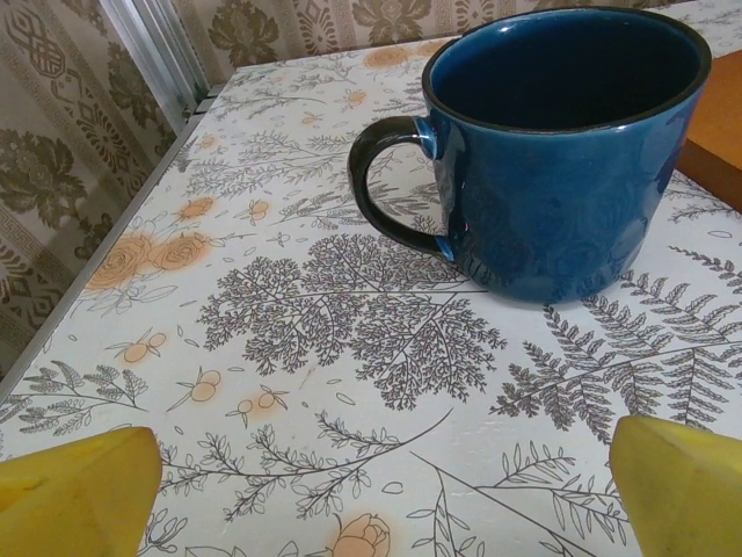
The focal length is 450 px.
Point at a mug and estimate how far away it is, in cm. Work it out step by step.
Pixel: (539, 196)
Endpoints: (423, 87), (664, 190)
Size in the image = √((664 − 423)² + (190 − 87)²) = 262 px
Physical size ≈ 8.8 cm
Distance = focal length × physical size / size in the image = 450 × 8.8 / 262 = 15.1 cm
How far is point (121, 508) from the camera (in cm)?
8.2
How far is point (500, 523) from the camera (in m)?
0.139
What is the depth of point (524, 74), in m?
0.187
